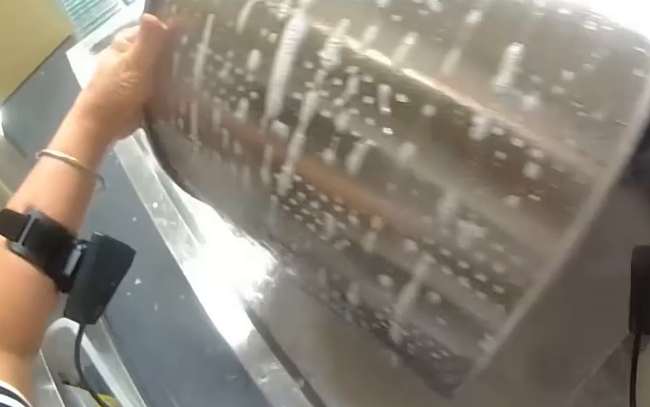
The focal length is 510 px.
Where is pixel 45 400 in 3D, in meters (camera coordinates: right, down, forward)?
(-0.504, 0.388, 0.803)

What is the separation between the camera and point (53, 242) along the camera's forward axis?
33.3 centimetres

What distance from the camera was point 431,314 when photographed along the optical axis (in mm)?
261

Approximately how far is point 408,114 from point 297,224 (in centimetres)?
10.9

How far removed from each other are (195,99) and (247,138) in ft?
0.183

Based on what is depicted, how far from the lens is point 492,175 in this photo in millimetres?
214

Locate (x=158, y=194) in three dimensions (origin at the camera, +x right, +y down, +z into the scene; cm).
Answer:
(-24.0, -0.8, 71.7)

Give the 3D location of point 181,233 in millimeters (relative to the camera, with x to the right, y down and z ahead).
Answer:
(-197, 44, 690)

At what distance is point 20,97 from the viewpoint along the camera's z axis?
1.859 metres

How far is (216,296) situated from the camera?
64.5 centimetres

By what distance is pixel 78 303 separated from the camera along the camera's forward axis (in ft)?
1.097

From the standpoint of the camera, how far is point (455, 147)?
22.3 centimetres

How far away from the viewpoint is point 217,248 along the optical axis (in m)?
0.683

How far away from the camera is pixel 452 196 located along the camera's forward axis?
8.98 inches
